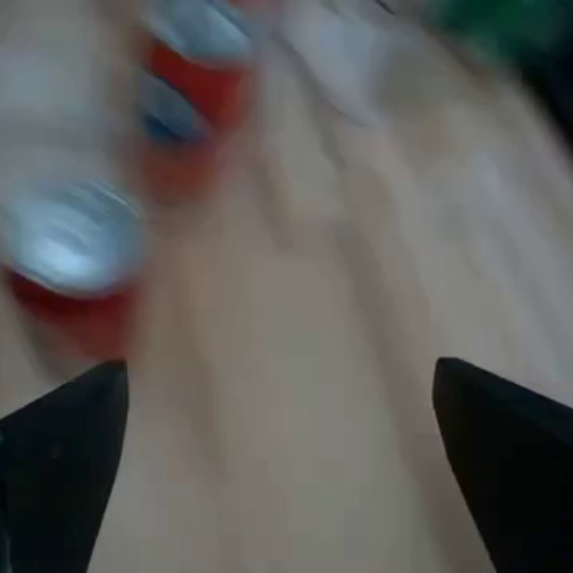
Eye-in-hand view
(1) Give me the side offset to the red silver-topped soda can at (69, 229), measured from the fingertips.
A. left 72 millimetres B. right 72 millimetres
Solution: A.
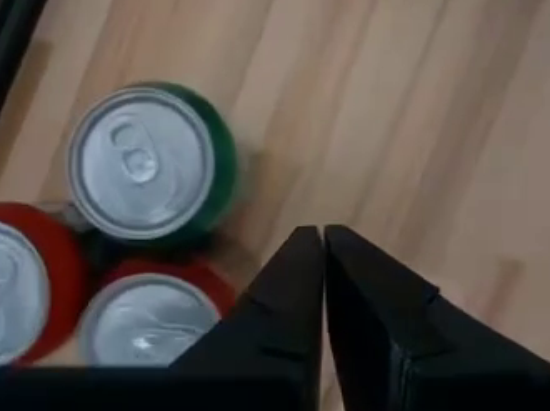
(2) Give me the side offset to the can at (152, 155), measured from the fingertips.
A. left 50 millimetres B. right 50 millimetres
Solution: A.
